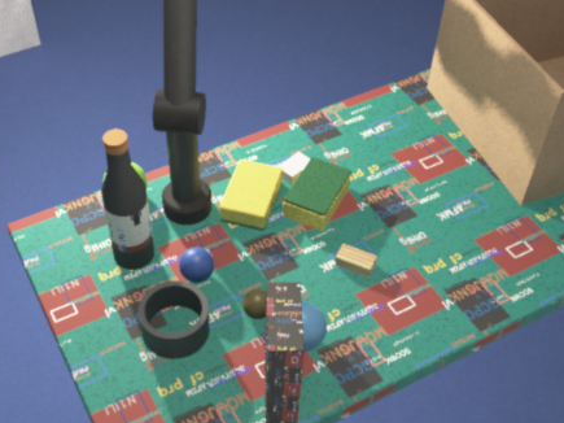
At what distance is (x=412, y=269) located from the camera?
1.16 metres

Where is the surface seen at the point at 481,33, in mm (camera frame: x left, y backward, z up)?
(-302, -1228, 271)

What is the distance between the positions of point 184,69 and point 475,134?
20.97 inches

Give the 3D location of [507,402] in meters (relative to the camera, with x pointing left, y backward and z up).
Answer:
(-0.559, -2.037, -0.475)

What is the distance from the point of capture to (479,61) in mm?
1255

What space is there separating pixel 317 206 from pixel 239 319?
210mm

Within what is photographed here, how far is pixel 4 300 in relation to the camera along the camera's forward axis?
2187mm

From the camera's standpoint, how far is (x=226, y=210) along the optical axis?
1185 millimetres

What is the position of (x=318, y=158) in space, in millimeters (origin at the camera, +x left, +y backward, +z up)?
(-56, -1249, 82)

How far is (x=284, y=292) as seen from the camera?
0.91 m

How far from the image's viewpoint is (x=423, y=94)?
4.672 ft

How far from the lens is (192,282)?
111.3cm

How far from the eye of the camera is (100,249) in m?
1.16

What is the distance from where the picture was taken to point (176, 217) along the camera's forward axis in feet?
3.89
